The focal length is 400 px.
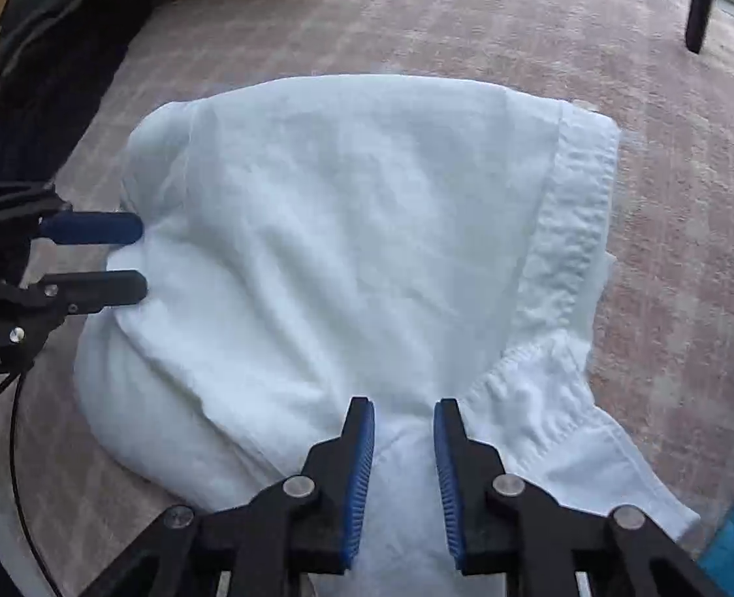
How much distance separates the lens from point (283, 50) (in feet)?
0.762

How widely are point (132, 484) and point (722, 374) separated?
10.40 inches

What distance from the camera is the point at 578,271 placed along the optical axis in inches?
4.79

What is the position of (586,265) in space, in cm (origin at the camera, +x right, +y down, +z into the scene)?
(7.4, -1.1, 12.2)

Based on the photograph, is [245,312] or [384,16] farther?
[384,16]

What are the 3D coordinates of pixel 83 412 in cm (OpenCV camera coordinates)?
(-14.8, 5.7, 16.4)

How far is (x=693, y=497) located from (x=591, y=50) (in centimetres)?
23.2

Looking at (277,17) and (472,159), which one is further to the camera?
(277,17)

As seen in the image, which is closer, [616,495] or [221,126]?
[616,495]

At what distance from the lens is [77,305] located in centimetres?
13.4

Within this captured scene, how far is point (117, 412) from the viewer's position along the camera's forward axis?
151mm

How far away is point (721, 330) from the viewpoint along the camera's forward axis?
114mm

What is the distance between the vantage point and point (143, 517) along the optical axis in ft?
0.487

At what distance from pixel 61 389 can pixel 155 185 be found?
0.142 meters

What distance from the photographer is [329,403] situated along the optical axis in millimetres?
129

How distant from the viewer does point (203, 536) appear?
6.6 cm

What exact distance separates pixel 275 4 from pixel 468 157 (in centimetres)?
26.7

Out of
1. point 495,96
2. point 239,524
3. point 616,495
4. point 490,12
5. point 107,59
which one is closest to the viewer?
point 239,524

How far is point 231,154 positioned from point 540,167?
0.122 metres

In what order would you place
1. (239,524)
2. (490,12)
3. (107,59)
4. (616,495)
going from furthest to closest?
(107,59) > (490,12) > (616,495) > (239,524)

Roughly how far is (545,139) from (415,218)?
0.057m

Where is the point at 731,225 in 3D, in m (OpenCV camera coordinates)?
(0.163, -0.035, 0.124)

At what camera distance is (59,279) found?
127 millimetres
